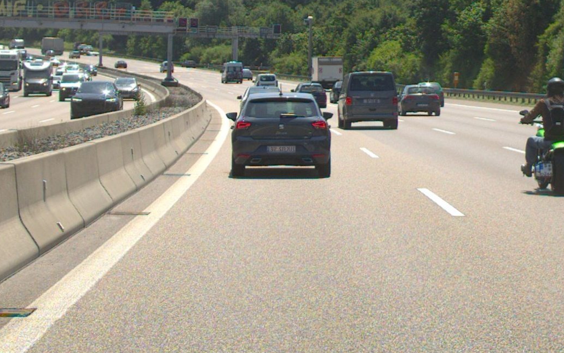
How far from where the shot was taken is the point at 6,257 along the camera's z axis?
47.9 feet

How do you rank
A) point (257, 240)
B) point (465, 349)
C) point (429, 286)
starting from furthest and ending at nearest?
point (257, 240)
point (429, 286)
point (465, 349)

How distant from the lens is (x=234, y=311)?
12653mm

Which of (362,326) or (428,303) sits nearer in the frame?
(362,326)

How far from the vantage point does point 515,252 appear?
1703 cm

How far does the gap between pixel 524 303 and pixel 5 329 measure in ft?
12.1

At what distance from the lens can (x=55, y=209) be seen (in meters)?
17.7

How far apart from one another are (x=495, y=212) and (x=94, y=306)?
10299mm

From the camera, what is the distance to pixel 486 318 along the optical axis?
40.4 ft

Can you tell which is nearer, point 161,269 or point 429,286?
point 429,286

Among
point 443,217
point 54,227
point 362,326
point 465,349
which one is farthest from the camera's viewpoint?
point 443,217

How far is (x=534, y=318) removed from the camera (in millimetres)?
12354

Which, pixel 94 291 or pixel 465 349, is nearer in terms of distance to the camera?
pixel 465 349

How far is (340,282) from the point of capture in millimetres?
14604

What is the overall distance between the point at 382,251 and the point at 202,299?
13.7 feet

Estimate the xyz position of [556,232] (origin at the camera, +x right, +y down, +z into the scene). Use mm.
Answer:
(2816, 575, 19208)

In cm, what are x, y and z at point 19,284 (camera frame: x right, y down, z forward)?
(-201, 82, 1443)

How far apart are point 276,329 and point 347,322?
608 millimetres

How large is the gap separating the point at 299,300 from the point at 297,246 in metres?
4.25

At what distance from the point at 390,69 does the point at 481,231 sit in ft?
143

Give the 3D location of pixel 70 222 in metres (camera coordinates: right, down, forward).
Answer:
(-2.03, 0.43, 18.11)

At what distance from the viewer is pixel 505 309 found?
503 inches

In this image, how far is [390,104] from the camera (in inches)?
2470
